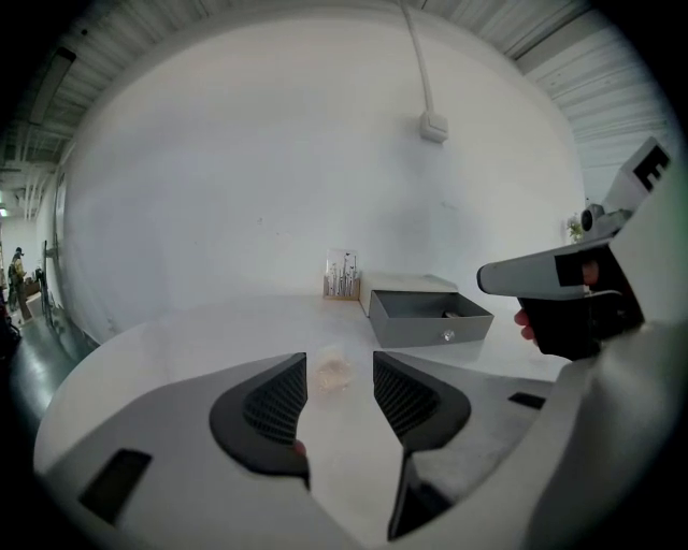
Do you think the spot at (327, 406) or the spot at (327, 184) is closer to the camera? the spot at (327, 406)
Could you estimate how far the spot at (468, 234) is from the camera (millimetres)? 480 millimeters
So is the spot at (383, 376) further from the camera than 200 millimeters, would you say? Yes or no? no
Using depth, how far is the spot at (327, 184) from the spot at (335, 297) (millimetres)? 324 millimeters
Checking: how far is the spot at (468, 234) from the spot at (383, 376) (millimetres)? 607 millimeters
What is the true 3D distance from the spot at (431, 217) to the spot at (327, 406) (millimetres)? 541 millimeters
